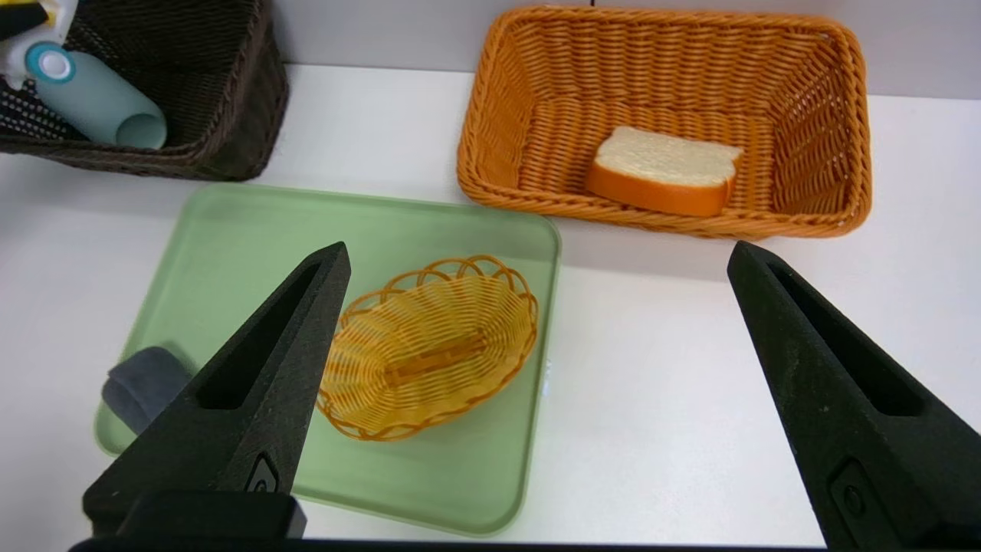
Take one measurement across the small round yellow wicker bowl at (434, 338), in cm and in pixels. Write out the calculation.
Real size ≈ 11.8 cm
Opposite edges: (388, 283), (460, 415)
Size in pixels = √((460 − 388)² + (415 − 283)²) = 150 px
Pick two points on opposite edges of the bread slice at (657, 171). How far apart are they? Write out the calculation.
Real size ≈ 9.5 cm
Opposite edges: (594, 159), (731, 185)
Size in pixels = √((731 − 594)² + (185 − 159)²) = 139 px
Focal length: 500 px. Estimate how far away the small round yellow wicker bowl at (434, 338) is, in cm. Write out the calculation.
Distance = focal length × real size ÷ size in pixels = 500 × 11.8 ÷ 150 = 39.3 cm
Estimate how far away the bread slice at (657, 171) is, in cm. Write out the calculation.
Distance = focal length × real size ÷ size in pixels = 500 × 9.5 ÷ 139 = 34.2 cm
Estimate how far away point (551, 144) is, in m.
0.476
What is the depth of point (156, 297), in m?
0.478
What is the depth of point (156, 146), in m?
0.513
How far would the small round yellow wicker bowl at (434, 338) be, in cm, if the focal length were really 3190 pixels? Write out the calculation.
Distance = focal length × real size ÷ size in pixels = 3190 × 11.8 ÷ 150 = 250.9 cm
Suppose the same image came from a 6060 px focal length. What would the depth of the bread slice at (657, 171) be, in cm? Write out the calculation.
Distance = focal length × real size ÷ size in pixels = 6060 × 9.5 ÷ 139 = 414.2 cm
